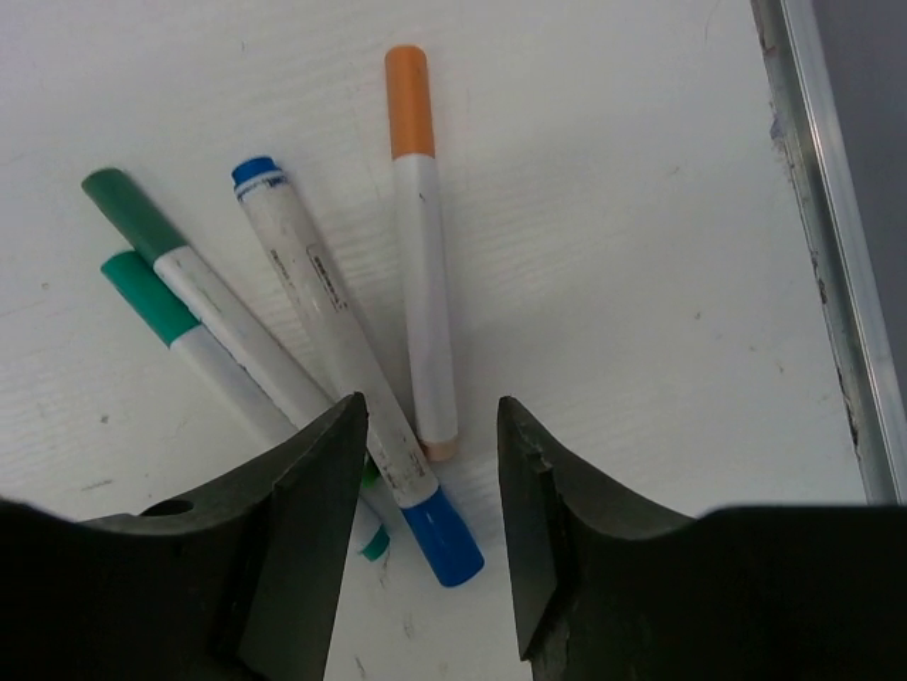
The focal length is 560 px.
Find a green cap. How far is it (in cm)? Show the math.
Pixel: (131, 275)
Edge pixels: (114, 256), (183, 334)
Size in pixels = sqrt((183 - 114)**2 + (334 - 256)**2) = 104 px
Physical size ~ 3.0 cm
Distance = focal length * physical size / size in pixels = 560 * 3.0 / 104 = 16.2 cm
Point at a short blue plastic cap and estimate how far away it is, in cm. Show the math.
Pixel: (445, 539)
Edge pixels: (422, 550), (465, 528)
Size in pixels = sqrt((465 - 422)**2 + (550 - 528)**2) = 48 px
Physical size ~ 1.5 cm
Distance = focal length * physical size / size in pixels = 560 * 1.5 / 48 = 17.5 cm
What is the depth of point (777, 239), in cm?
18.0
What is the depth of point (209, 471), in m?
0.182
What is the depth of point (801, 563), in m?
0.033
